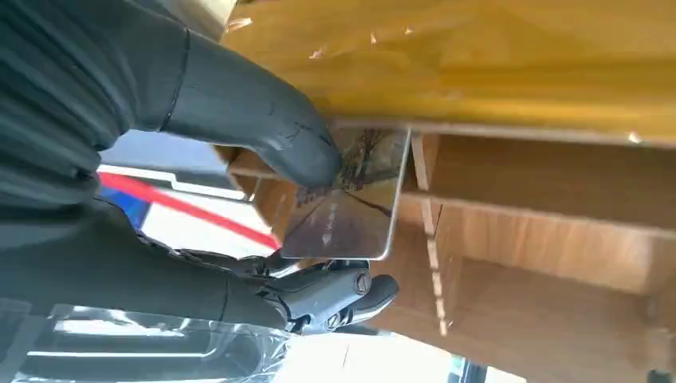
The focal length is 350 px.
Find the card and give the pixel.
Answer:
[351, 207]

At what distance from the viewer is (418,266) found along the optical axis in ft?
0.903

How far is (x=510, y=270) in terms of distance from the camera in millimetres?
259
